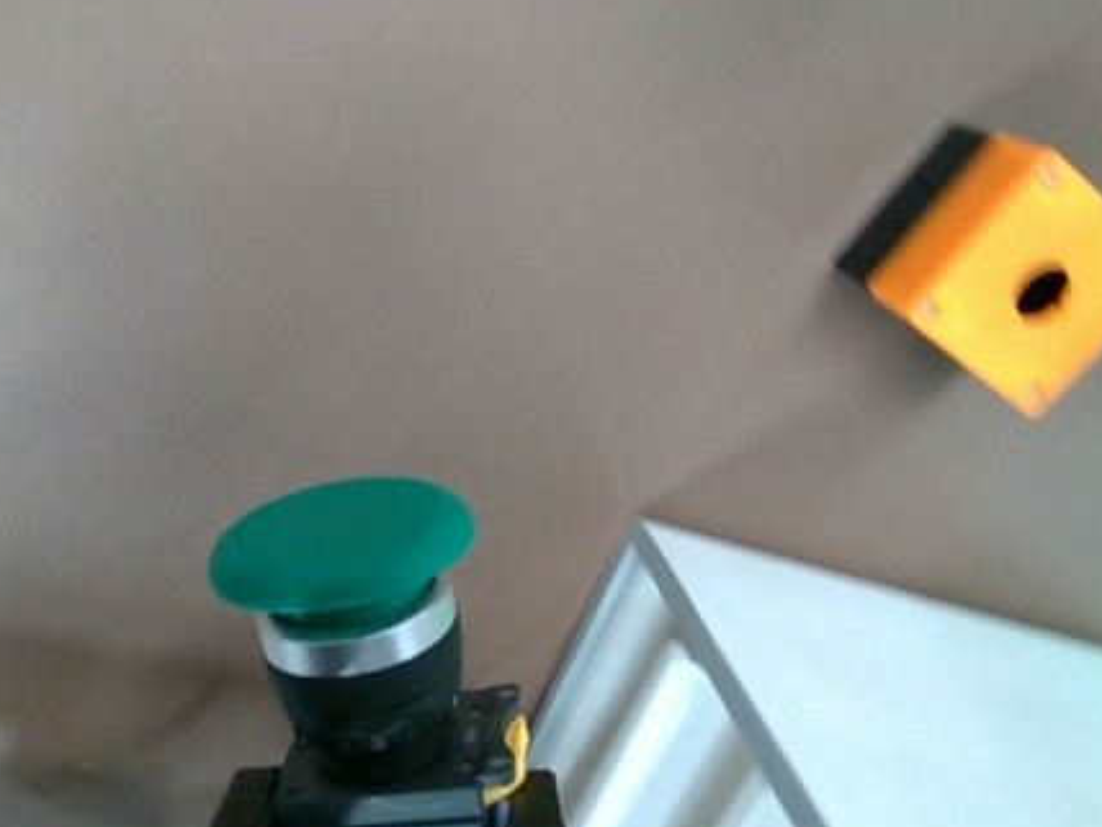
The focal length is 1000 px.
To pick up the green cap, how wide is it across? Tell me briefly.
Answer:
The real-world width of the green cap is close to 3.8 centimetres.
